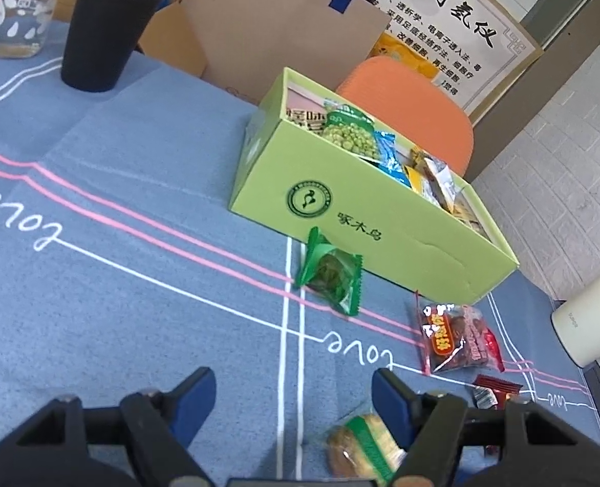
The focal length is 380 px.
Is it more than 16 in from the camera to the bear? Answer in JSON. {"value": null}
Where in the image can you see the orange chair? Answer in JSON. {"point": [414, 106]}
At which pixel can you see a green-wrapped cake, and how far away, in inches? Answer in JSON. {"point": [363, 446], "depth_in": 6.9}
Where along the depth axis is the black lidded cup, counting from the camera, in inches? Answer in JSON. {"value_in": 10.6}
Locate a small green packet and estimate the distance from the camera (inches). Answer in JSON. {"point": [333, 272], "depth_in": 10.9}
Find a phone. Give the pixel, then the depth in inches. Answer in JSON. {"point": null, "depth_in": null}
